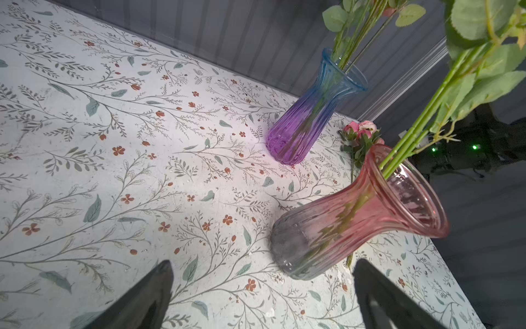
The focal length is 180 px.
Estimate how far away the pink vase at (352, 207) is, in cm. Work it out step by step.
Actual size: about 22.2 cm
Endpoints: (270, 234), (428, 184)
Size in pixels = sqrt((428 - 270)^2 + (234 - 184)^2) = 166 px
Depth = focal length * actual size / size in pixels = 180 * 22.2 / 166 = 24.1 cm
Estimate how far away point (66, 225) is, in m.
0.214
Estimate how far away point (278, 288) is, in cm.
28.5
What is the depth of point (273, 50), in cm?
58.1
